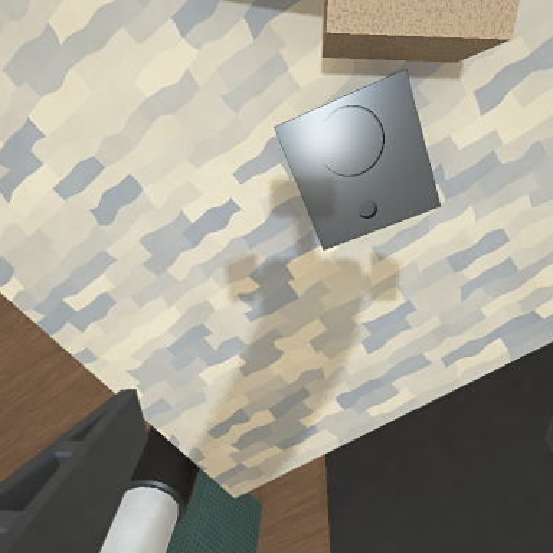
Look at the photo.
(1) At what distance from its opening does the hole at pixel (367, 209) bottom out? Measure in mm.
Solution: 9
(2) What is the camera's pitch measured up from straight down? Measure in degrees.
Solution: 24
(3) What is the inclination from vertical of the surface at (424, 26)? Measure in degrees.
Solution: 90
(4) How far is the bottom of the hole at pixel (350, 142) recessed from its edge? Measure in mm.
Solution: 7
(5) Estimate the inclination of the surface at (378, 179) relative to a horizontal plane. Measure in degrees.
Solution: 0
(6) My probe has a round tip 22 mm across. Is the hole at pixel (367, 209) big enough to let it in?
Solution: nope
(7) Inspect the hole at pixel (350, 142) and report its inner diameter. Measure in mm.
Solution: 51
